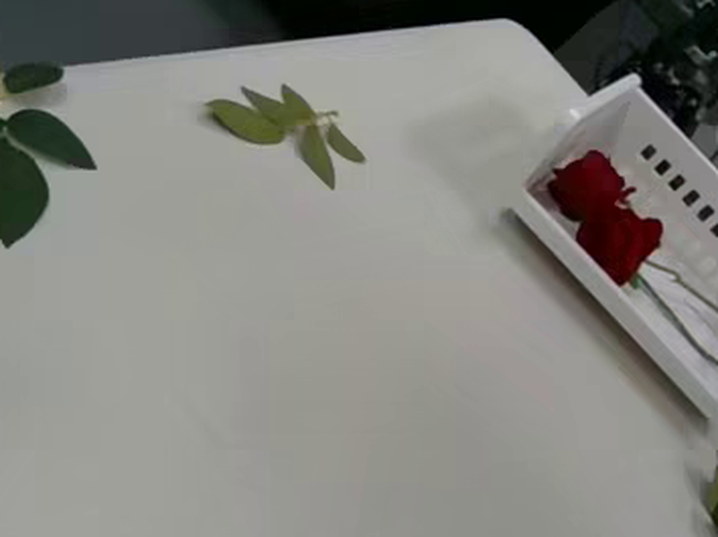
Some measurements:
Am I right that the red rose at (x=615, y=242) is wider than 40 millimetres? Yes.
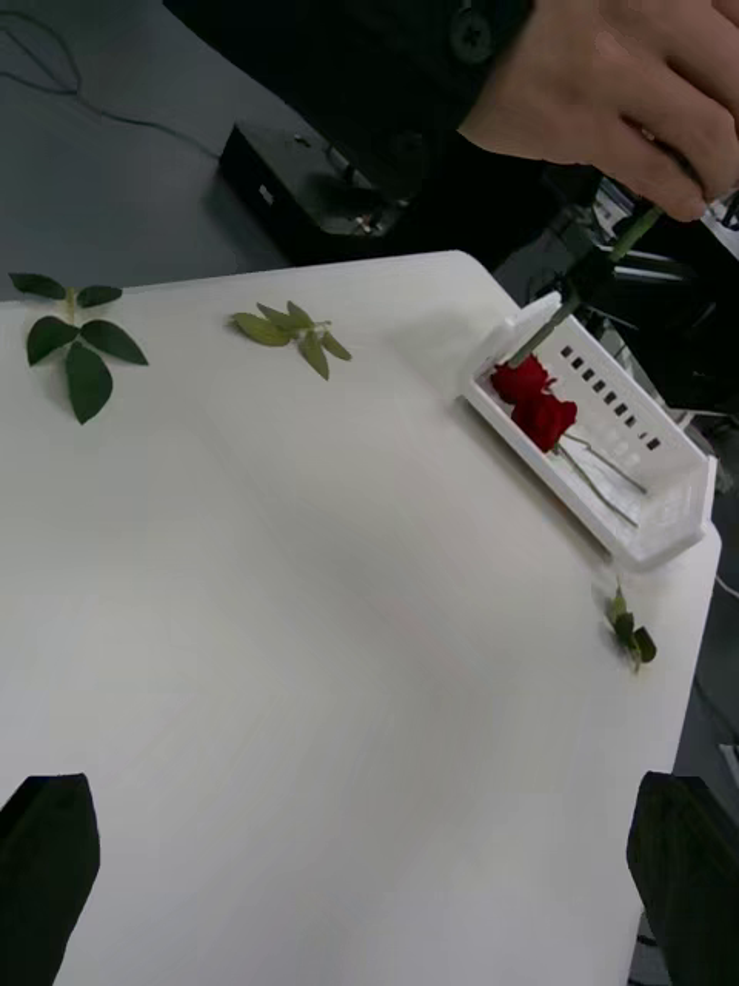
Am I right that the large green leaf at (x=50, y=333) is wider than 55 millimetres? No.
